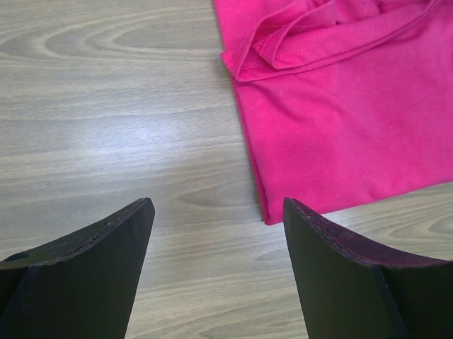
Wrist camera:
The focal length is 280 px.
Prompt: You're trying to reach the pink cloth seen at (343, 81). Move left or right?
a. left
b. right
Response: b. right

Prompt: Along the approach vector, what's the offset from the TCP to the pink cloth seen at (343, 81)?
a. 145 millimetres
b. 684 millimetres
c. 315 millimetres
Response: a. 145 millimetres

